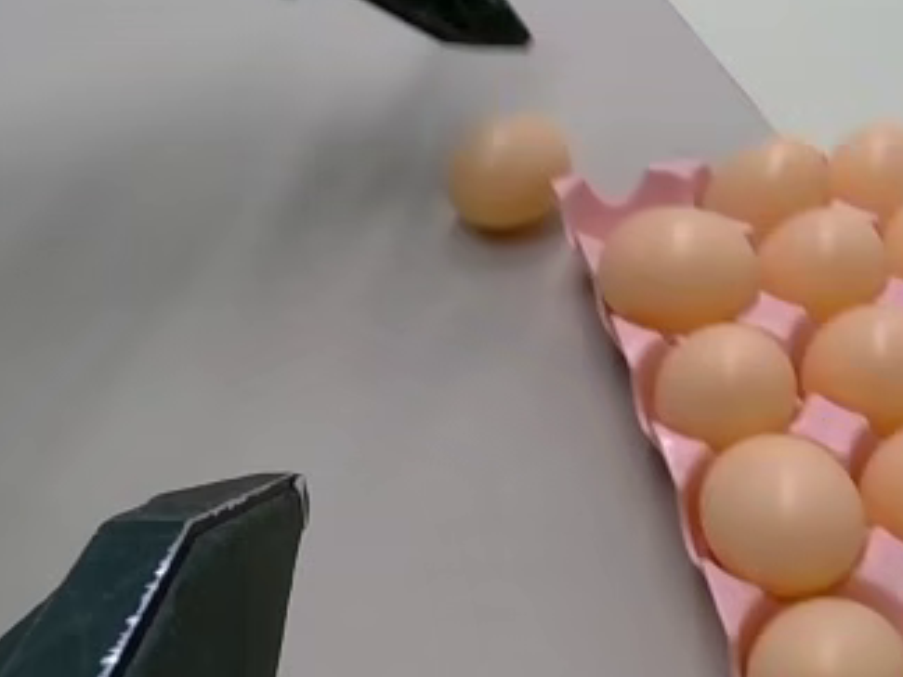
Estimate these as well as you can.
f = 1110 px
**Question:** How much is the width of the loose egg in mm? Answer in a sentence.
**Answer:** It measures about 41 millimeters.

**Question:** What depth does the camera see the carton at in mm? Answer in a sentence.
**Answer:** That's 298 millimeters.

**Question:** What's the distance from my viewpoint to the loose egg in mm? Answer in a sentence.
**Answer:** I'd estimate 382 millimeters.

